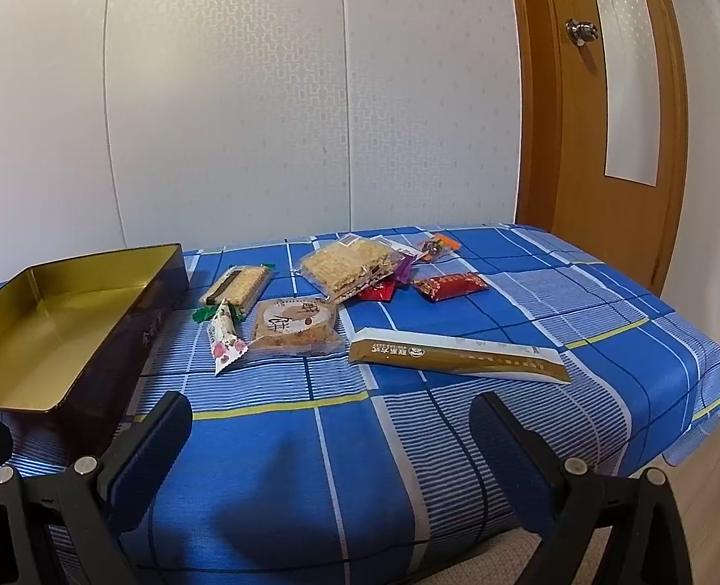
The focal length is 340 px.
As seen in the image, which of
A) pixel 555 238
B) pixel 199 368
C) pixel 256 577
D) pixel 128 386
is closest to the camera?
pixel 256 577

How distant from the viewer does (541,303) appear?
32.4cm

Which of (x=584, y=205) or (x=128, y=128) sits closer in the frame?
(x=128, y=128)

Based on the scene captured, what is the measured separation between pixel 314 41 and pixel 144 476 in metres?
0.56

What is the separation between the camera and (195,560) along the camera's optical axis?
0.10 m

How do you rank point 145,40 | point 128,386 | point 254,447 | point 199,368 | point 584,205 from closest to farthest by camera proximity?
point 254,447
point 128,386
point 199,368
point 145,40
point 584,205

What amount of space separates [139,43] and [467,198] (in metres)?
0.64

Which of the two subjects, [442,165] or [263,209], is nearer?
[263,209]

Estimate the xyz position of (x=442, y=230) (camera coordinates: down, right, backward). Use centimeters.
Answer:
(-9.8, 13.2, -52.5)

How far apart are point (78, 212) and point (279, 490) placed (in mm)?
560

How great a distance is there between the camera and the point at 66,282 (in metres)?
0.33

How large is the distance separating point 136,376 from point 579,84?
0.96 m

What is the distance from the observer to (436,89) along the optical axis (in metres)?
0.50

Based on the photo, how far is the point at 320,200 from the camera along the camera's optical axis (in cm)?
53.5

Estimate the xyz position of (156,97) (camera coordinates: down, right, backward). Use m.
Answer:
(-0.302, -0.303, -0.382)

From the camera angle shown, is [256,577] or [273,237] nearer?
[256,577]

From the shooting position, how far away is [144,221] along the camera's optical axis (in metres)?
0.46

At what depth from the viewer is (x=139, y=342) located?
0.736ft

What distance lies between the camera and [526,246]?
1.583 feet

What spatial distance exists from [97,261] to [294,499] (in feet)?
1.25

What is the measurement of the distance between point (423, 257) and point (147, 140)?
44.8 centimetres

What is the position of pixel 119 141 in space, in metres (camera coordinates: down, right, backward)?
(-0.242, -0.371, -0.392)

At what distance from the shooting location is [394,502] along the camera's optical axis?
0.14m
